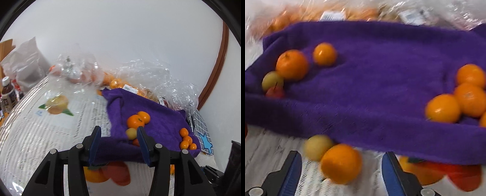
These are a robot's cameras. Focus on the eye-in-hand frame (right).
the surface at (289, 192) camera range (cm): 8
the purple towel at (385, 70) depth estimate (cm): 26
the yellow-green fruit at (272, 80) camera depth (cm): 21
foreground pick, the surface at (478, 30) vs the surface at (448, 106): surface at (448, 106)
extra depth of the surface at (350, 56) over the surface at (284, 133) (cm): 10
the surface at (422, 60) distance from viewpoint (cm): 27
